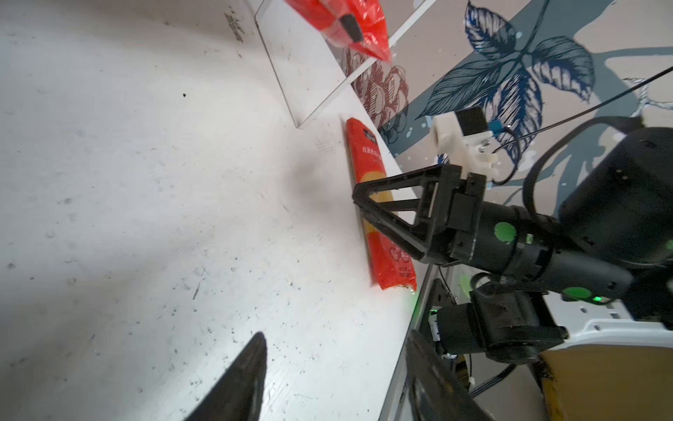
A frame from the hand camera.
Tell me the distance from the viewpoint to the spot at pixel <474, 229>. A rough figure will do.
7in
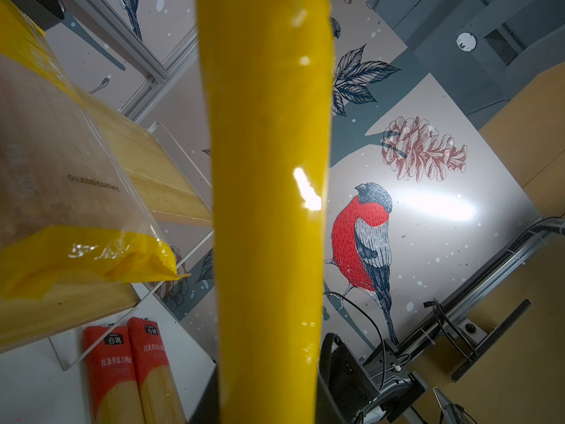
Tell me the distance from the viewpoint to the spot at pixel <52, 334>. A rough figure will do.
9in
